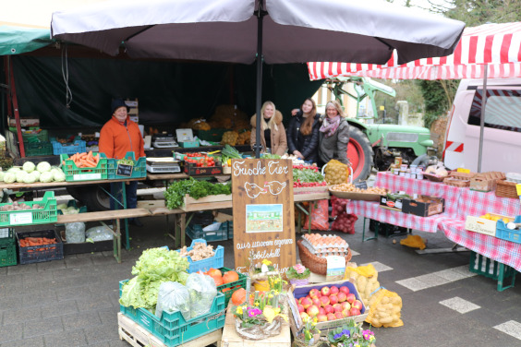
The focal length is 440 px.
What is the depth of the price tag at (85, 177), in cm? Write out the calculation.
Endpoints: (72, 177), (101, 176)
True size ≈ 38.6 cm
Size in the image = √((101 − 72)² + (177 − 176)²) = 29 px
Distance = focal length × true size / size in the image = 440 × 38.6 / 29 = 585.7 cm
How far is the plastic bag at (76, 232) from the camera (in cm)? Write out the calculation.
Endpoints: (75, 222), (75, 243)
True size ≈ 28.8 cm
Size in the image = 243 − 222 = 21 px
Distance = focal length × true size / size in the image = 440 × 28.8 / 21 = 603.4 cm
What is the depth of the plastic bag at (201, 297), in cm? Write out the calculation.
Endpoints: (199, 272), (199, 316)
True size ≈ 34.4 cm
Size in the image = 316 − 272 = 44 px
Distance = focal length × true size / size in the image = 440 × 34.4 / 44 = 344.0 cm
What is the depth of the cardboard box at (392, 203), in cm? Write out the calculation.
Endpoints: (379, 201), (402, 204)
True size ≈ 32.2 cm
Size in the image = √((402 − 379)² + (204 − 201)²) = 23 px
Distance = focal length × true size / size in the image = 440 × 32.2 / 23 = 616.0 cm
